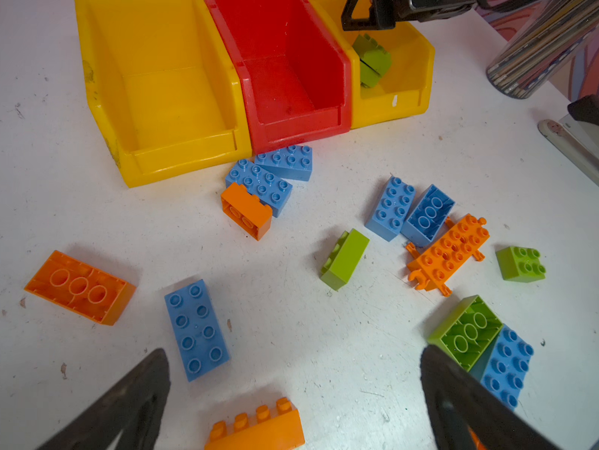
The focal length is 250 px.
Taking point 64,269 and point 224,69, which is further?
point 224,69

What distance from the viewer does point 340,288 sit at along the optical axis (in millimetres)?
250

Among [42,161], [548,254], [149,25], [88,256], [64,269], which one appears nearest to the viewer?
[64,269]

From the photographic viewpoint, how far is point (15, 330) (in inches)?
7.38

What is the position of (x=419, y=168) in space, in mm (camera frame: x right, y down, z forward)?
(155, -69, 333)

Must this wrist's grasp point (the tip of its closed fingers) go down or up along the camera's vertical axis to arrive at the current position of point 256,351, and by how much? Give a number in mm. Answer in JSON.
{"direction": "down", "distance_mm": 52}

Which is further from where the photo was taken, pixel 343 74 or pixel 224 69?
pixel 343 74

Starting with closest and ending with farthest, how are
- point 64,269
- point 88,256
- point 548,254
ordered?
point 64,269
point 88,256
point 548,254

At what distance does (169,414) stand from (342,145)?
12.14 inches

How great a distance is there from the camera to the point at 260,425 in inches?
6.75

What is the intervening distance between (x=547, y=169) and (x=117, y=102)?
557 mm

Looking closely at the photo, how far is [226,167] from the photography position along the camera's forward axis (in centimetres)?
27.9

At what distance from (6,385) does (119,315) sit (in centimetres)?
7.9

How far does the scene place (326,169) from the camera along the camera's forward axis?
1.000ft

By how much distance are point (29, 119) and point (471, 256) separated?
19.88 inches

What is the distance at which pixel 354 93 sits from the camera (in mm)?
281

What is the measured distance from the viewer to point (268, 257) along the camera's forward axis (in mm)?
249

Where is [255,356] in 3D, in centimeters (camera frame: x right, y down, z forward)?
(-3.7, 10.4, 21.3)

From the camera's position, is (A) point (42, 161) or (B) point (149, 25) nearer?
(A) point (42, 161)

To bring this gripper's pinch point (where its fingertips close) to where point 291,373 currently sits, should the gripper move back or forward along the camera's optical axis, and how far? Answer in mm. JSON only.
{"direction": "forward", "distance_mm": 117}

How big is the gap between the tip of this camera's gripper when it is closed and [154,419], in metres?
0.051

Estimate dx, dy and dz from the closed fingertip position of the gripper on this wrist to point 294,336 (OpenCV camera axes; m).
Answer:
(-0.001, 0.044, 0.128)

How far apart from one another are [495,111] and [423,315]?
35.2 cm

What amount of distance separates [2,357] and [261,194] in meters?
0.230

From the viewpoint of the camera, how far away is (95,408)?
0.223 feet

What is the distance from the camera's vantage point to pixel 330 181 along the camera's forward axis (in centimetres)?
29.9

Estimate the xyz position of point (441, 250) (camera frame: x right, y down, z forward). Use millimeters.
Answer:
(144, 24, 262)
